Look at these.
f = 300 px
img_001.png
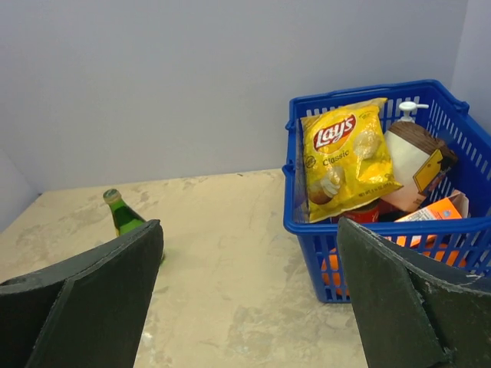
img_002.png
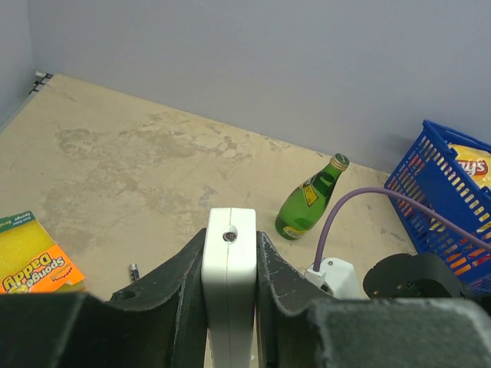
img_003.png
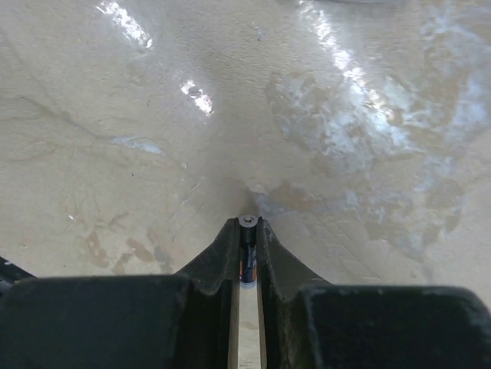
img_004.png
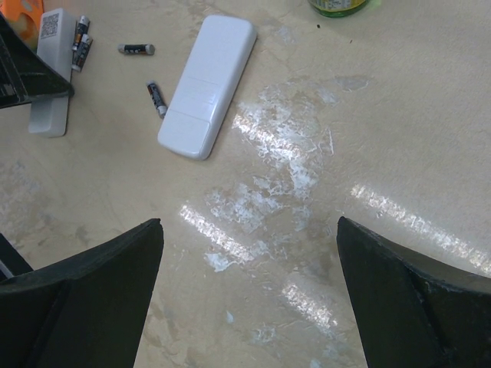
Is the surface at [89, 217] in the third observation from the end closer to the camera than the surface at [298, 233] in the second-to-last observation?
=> No.
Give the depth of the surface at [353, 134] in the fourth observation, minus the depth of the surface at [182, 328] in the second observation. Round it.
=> 17 centimeters.
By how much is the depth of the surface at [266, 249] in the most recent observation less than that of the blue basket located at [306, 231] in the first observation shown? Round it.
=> 9 centimeters.
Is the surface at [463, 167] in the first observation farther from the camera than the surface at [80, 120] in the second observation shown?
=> No.
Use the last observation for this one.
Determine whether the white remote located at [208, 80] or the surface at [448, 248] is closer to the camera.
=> The surface at [448, 248].
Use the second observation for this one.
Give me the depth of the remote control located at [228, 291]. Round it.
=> Roughly 10 centimeters.
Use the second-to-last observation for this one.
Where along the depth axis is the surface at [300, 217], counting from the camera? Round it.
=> Roughly 16 centimeters.
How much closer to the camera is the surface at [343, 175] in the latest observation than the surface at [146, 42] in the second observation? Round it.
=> 37 centimeters.
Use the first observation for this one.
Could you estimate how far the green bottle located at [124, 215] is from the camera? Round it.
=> Roughly 54 centimeters.
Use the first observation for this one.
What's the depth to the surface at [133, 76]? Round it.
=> Roughly 70 centimeters.
